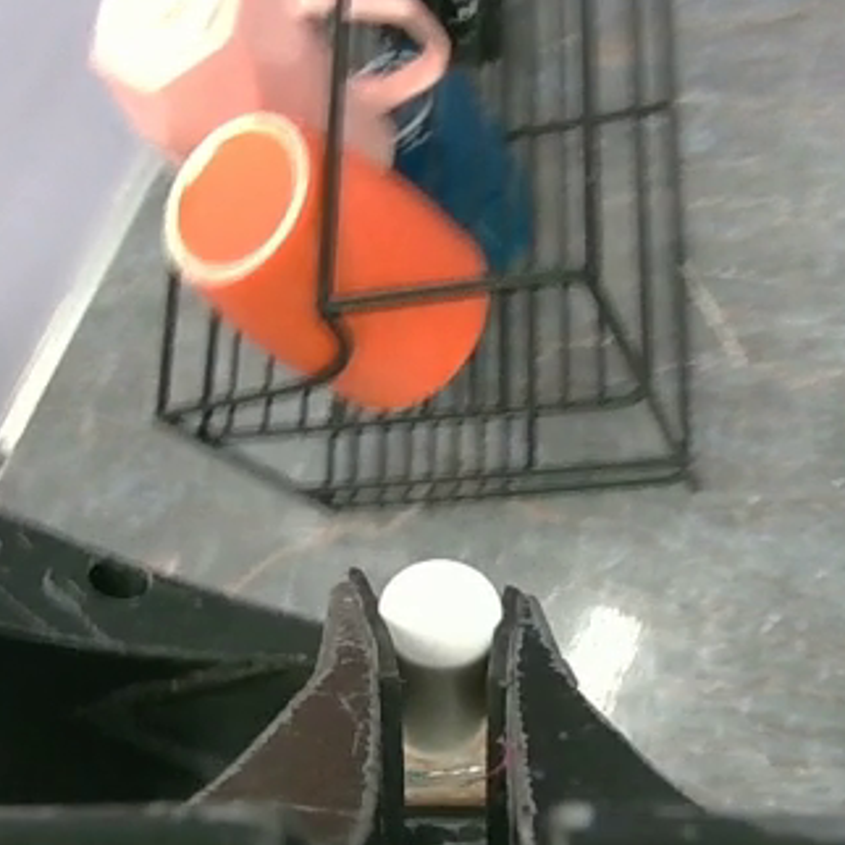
1. Someone ordered these by distance from the lens, farthest first: the white cap at (x=442, y=607), then the pink cup at (x=203, y=43). Is that wrong or correct?
a. wrong
b. correct
a
2. If the screen darkens row by row starting at the top, which of the pink cup at (x=203, y=43) or the orange cup at (x=245, y=208) goes dark first?
a. the pink cup
b. the orange cup
a
3. Making a collage where they overlap and the real depth order is kept, which of the white cap at (x=442, y=607) or the pink cup at (x=203, y=43) goes behind?
a. the pink cup
b. the white cap
a
4. Suppose the orange cup at (x=245, y=208) leans over sideways onto the white cap at (x=442, y=607). Which side of the orange cup at (x=245, y=208) should be propped, left or right, camera's view?
a. left
b. right
b
5. If you nudge a selection box from the orange cup at (x=245, y=208) to the white cap at (x=442, y=607) on this image using arrow keys, do you press right or left?
a. right
b. left
a
